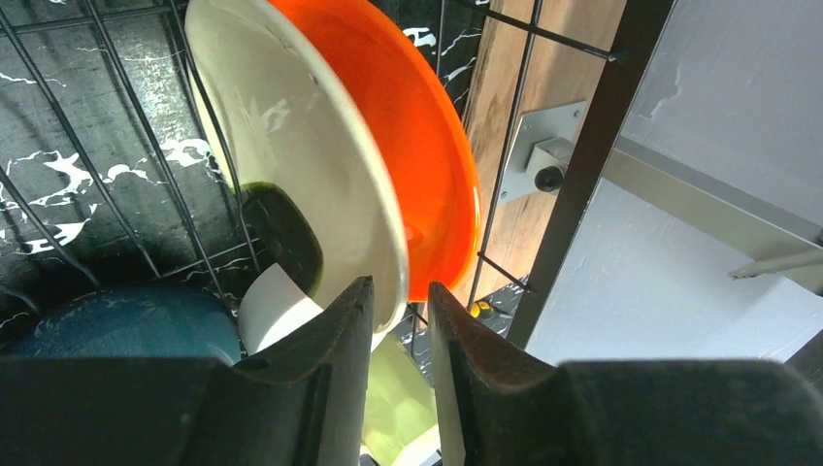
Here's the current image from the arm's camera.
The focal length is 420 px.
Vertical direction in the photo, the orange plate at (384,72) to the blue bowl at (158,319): down.
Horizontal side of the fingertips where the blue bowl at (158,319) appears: left
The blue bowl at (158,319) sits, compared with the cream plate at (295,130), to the left in the photo.
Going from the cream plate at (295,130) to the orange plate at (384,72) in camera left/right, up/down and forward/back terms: 3.5 centimetres right, 1.7 centimetres up and 1.3 centimetres back.
